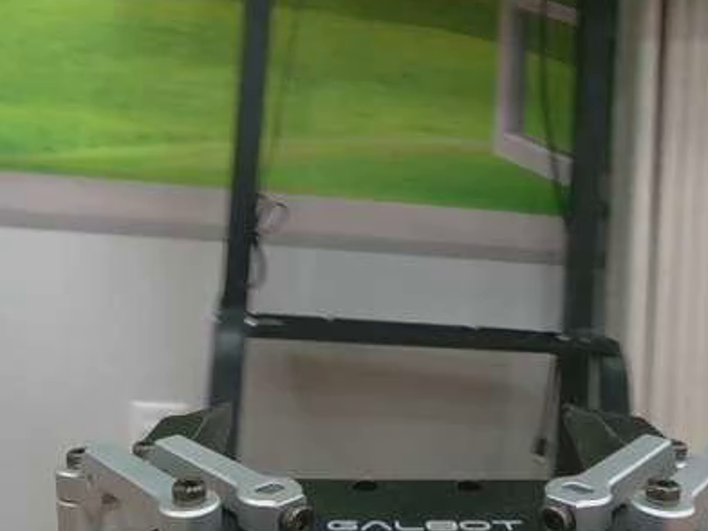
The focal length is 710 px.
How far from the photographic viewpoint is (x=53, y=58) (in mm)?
1083

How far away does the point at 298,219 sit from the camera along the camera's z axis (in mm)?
1146

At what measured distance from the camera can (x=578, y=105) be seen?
1.090 metres

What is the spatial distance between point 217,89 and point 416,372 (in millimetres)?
562

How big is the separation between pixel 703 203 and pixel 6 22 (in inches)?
43.90

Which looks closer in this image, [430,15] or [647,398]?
[647,398]

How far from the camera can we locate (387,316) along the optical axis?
116.6cm

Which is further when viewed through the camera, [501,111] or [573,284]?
[501,111]

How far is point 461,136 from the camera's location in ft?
3.894

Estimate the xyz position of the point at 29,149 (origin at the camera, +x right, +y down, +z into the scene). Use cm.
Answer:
(-49.4, -17.8, 107.8)

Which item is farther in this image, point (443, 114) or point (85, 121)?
point (443, 114)

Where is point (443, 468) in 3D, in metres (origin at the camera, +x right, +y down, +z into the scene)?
(0.150, 0.340, 1.178)

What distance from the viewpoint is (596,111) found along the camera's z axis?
1.079 m

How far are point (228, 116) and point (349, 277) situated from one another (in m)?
0.323

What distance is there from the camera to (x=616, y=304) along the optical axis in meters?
1.125

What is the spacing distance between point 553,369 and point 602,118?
1.306ft

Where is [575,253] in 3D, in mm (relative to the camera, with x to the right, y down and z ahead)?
(340, -18, 1077)

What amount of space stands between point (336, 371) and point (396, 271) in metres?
0.190

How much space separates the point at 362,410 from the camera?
3.804 ft

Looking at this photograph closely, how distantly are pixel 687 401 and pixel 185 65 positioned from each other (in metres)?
0.947

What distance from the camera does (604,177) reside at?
117.3cm
